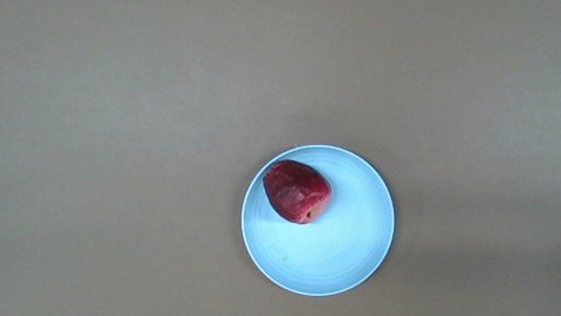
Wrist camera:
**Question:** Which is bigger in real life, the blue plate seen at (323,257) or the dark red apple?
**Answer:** the blue plate

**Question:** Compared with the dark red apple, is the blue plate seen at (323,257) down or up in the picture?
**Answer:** down

